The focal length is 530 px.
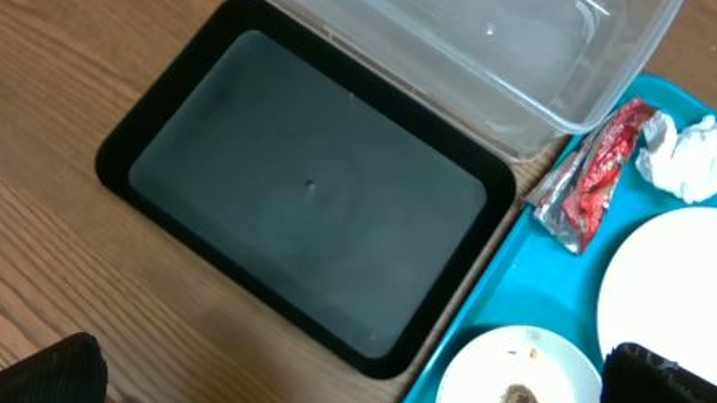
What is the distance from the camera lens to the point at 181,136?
1.362 ft

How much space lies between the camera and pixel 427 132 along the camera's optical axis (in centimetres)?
42.3

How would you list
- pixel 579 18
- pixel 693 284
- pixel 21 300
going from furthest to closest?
pixel 579 18, pixel 693 284, pixel 21 300

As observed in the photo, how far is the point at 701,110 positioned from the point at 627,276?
15.8 cm

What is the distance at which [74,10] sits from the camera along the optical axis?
1.401 feet

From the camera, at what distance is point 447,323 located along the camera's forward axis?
40.0 centimetres

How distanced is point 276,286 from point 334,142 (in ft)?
0.398

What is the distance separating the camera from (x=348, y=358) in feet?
1.283

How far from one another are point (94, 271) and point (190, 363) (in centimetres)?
10.1

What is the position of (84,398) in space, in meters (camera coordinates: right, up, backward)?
(-0.047, -0.034, -0.090)

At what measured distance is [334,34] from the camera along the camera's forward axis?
0.431 meters

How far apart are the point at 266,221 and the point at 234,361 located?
0.106 metres

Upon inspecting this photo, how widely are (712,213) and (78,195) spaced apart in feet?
1.629

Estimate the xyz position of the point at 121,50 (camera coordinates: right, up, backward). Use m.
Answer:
(-0.195, 0.124, -0.423)

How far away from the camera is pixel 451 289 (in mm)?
404

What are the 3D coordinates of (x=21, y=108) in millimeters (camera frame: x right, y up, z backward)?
(-268, 74, -410)

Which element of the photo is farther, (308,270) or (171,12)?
(171,12)

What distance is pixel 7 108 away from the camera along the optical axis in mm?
409

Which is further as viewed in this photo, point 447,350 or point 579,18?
point 579,18

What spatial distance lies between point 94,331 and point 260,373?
12.6cm

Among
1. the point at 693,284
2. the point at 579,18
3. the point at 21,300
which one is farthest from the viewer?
the point at 579,18

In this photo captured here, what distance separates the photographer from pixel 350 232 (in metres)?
0.410
